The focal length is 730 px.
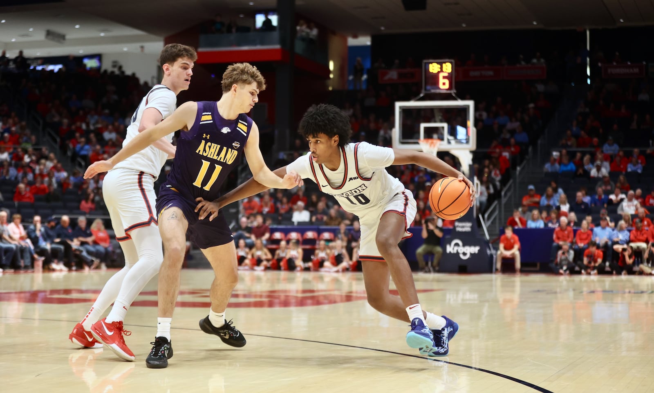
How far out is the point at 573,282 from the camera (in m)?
12.9

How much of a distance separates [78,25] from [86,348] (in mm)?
25682

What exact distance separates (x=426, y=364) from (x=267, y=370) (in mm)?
1035

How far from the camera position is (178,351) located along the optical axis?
5219 millimetres

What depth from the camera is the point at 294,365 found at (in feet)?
15.3

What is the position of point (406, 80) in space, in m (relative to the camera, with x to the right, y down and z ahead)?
(3.05, -4.48, 28.14)

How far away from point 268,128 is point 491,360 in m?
20.7

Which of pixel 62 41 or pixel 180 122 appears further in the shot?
pixel 62 41

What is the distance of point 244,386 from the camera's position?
396cm

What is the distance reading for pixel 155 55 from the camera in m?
33.6

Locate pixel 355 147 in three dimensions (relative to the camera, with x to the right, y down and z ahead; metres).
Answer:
(0.19, -0.34, 5.00)

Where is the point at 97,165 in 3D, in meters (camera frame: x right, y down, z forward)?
(-1.49, -0.20, 4.74)

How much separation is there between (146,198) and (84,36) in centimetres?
2745

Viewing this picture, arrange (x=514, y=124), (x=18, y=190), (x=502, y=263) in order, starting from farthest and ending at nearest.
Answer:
(x=514, y=124)
(x=18, y=190)
(x=502, y=263)

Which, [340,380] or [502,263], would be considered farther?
[502,263]

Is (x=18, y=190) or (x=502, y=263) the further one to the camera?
(x=18, y=190)

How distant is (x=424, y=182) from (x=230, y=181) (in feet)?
22.0

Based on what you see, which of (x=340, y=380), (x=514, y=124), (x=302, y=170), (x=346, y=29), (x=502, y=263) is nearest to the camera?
(x=340, y=380)

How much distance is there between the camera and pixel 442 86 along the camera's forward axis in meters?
16.8

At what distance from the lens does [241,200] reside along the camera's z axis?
2067 cm

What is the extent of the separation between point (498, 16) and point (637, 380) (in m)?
23.8

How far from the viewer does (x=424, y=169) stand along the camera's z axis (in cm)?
2192

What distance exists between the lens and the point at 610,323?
6793 millimetres
